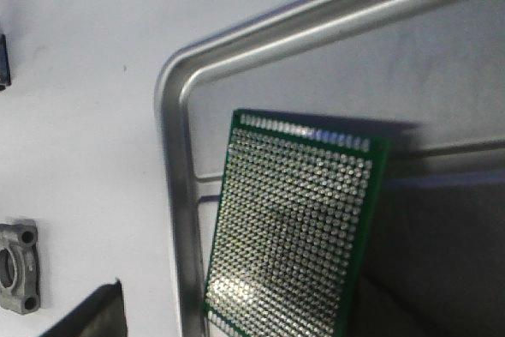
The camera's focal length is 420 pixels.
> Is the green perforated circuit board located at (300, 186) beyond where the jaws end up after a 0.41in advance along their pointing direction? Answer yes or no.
yes
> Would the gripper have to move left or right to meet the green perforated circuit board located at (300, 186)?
right
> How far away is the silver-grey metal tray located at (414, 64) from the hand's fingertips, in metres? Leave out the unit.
0.081
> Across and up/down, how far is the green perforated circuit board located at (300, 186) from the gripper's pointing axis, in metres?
0.019 right; 0.028 up
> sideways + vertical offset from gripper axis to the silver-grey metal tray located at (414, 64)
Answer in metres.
0.046 right; 0.064 up
